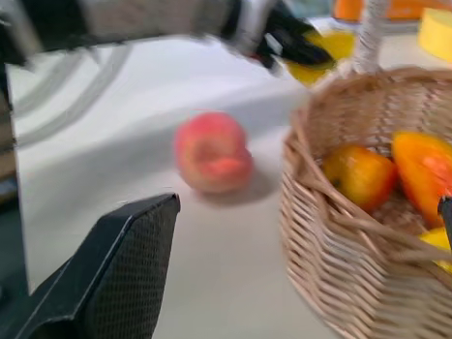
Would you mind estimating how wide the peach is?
Approx. 5.8 cm
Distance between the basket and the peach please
Approx. 17.1 cm
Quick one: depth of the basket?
Approx. 17.3 cm
